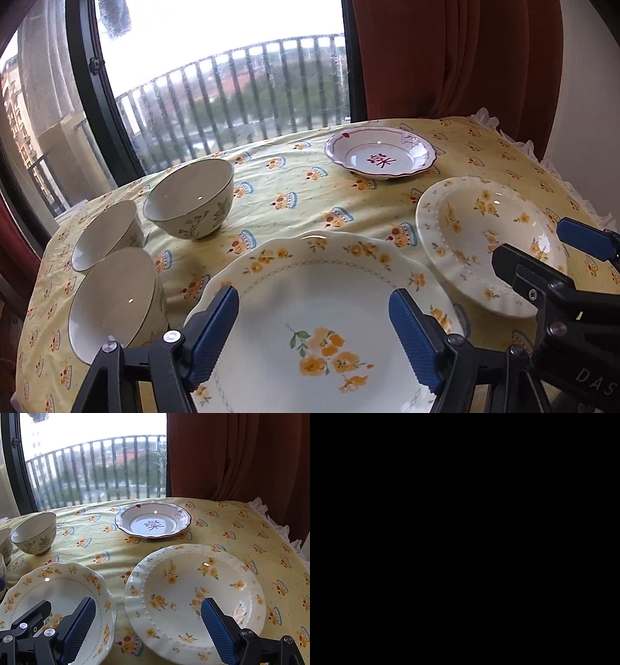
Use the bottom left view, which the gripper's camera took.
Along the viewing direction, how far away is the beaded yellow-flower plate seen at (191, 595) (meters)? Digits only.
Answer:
0.221
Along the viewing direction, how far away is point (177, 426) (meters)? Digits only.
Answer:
0.405
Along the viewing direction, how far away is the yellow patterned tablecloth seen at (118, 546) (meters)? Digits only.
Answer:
0.322
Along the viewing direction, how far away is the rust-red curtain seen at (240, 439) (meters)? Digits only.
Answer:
0.342
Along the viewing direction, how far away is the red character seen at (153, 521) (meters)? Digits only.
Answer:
0.390
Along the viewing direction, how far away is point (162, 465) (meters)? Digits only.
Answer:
0.615
